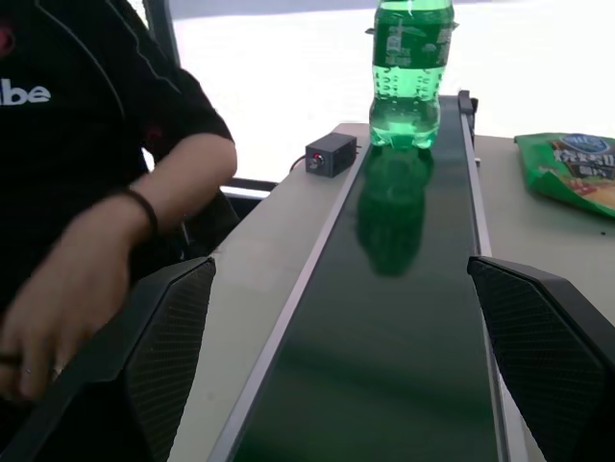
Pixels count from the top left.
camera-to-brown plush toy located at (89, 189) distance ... Not in the image
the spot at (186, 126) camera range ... 529 mm
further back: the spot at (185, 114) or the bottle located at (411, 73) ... The spot at (185, 114)
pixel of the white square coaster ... No white square coaster visible
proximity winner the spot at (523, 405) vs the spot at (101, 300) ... The spot at (523, 405)
